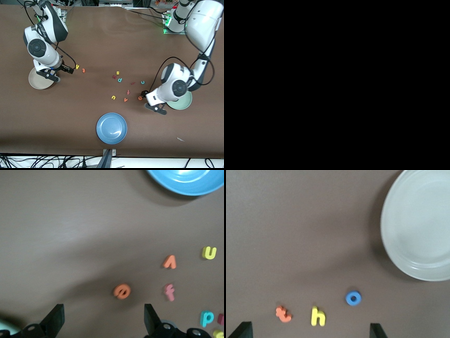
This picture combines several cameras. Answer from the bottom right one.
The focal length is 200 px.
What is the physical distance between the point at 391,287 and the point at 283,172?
25.6cm

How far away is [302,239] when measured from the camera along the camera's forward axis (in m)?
0.312

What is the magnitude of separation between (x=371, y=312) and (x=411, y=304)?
75mm

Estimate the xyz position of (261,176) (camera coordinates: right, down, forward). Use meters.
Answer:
(-0.109, -0.110, 0.279)

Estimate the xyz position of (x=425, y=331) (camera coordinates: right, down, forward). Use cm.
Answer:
(16.6, 14.9, 39.3)

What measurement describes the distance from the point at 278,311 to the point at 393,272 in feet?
0.667

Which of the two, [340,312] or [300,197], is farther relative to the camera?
[340,312]

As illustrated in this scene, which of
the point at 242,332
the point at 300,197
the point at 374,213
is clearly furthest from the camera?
the point at 374,213

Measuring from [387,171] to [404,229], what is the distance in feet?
0.306

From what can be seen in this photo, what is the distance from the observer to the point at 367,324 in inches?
14.59

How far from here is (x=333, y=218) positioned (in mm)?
310

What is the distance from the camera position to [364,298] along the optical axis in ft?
1.166

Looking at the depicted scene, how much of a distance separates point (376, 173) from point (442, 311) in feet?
0.913

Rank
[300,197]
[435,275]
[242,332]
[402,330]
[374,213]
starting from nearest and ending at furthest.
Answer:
1. [242,332]
2. [300,197]
3. [374,213]
4. [435,275]
5. [402,330]

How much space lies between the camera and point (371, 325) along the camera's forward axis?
14.2cm

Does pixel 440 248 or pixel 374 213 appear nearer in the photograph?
pixel 374 213

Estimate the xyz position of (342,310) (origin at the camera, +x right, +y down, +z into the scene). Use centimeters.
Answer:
(0.6, 9.9, 35.5)

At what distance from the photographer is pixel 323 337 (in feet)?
1.200

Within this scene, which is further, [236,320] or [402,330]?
[402,330]

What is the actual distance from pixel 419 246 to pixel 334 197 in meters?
0.161

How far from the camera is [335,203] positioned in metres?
0.304

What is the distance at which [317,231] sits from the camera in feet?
1.022

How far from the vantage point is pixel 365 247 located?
0.329 meters
